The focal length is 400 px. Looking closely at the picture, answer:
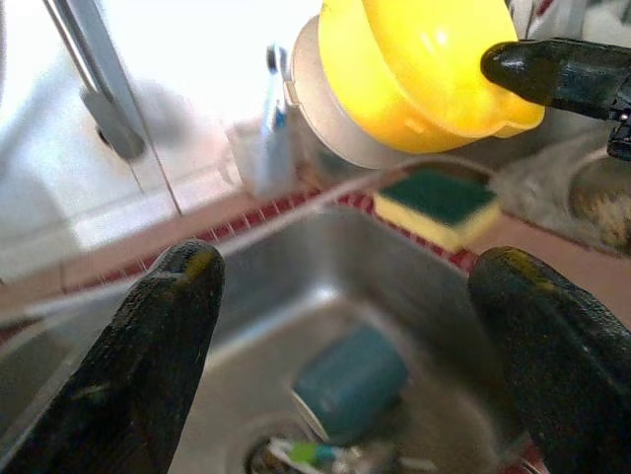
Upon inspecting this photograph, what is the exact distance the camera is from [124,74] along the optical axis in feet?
1.243

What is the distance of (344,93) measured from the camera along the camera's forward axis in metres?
0.189

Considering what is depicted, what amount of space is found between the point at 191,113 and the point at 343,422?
0.344m

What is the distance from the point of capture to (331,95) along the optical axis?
0.199 meters

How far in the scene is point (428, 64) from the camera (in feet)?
0.739

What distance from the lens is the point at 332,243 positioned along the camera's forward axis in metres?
0.462

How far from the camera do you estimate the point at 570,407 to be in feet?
0.215

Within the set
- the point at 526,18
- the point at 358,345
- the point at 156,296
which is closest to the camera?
the point at 156,296

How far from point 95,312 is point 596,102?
16.07 inches

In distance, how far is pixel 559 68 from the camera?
184 millimetres

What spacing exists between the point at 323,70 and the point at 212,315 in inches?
5.70

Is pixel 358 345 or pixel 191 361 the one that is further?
pixel 358 345

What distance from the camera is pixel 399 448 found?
35.6cm

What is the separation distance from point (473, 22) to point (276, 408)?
1.253 feet

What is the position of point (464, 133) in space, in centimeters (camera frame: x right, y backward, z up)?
(6.5, -17.8, 4.5)

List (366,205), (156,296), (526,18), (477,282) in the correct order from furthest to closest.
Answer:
(526,18) > (366,205) > (477,282) > (156,296)

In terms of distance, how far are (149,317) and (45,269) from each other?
43.3cm

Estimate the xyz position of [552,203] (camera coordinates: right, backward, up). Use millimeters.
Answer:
(312, -529, 41)

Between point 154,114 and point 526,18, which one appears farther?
point 526,18

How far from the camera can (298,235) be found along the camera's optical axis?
1.466 feet

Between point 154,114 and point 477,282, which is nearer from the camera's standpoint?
point 477,282

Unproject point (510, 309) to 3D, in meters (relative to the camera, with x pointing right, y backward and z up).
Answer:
(0.041, -0.084, -0.016)

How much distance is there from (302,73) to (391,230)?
0.214m
